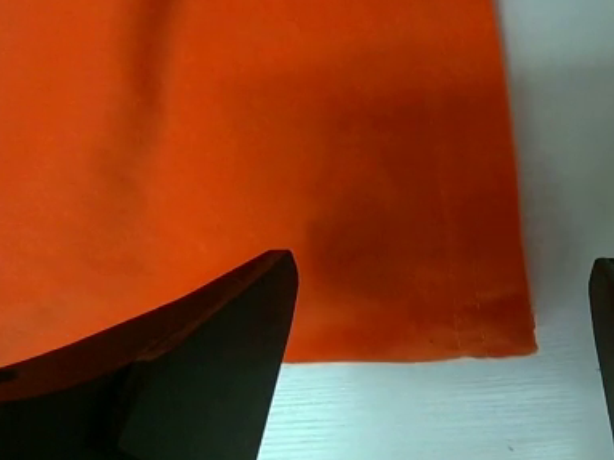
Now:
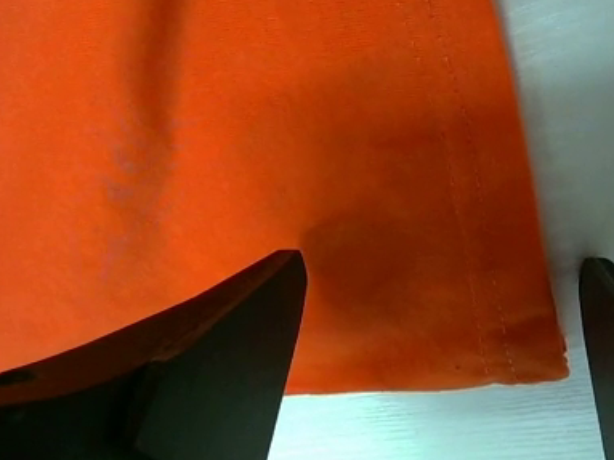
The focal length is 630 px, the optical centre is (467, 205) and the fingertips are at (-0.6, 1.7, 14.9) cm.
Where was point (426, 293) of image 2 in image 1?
[404, 270]
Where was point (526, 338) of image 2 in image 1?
[499, 315]
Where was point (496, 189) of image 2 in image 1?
[479, 173]
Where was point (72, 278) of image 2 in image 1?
[51, 241]
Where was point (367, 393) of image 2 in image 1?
[340, 363]
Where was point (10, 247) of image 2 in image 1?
out of view
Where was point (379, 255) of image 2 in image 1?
[361, 232]
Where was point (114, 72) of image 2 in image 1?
[110, 43]
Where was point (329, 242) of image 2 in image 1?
[313, 219]
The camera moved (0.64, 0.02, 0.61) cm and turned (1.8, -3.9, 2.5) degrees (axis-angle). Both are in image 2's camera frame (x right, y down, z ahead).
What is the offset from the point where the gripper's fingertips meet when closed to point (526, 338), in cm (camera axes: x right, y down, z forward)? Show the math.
Same point in image 1: (499, 315)
Lens distortion: small
Without the rotation = (499, 315) rotated by (-1.8, 3.9, -2.5) degrees = (548, 334)
Parallax in x = 548 − 526 = 22 px
Pixels from centre = 548 − 467 = 81 px
Depth = (focal length × move right − pixels from centre × move ahead) / parallax = (630 × 0.64 − 81 × 0.61) / 22 = (403.2 − 49.41) / 22 = 353.79 / 22 = 16.1 cm
Right of the camera = (x − centre x) × depth / focal length = (526 − 467) × 16.1 / 630 = 1.5 cm
Down from the camera = (y − centre y) × depth / focal length = (338 − 205) × 16.1 / 630 = 3.4 cm
Offset = (right, down, depth) − fingertips = (1.5, 3.4, 16.1) − (-0.6, 1.7, 14.9) = (2.1, 1.7, 1.2) cm
Between the fingers? no
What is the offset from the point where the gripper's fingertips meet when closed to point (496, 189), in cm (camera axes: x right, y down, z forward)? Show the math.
Same point in image 1: (479, 173)
Lens distortion: small
Without the rotation = (479, 173) rotated by (-1.8, 3.9, -2.5) degrees = (521, 191)
Parallax in x = 521 − 496 = 25 px
Pixels from centre = 521 − 467 = 54 px
Depth = (focal length × move right − pixels from centre × move ahead) / parallax = (630 × 0.64 − 54 × 0.61) / 25 = (403.2 − 32.94) / 25 = 370.26 / 25 = 14.8 cm
Right of the camera = (x − centre x) × depth / focal length = (496 − 467) × 14.8 / 630 = 0.7 cm
Down from the camera = (y − centre y) × depth / focal length = (189 − 205) × 14.8 / 630 = -0.4 cm
Offset = (right, down, depth) − fingertips = (0.7, -0.4, 14.8) − (-0.6, 1.7, 14.9) = (1.3, -2.1, -0.1) cm
Between the fingers? maybe
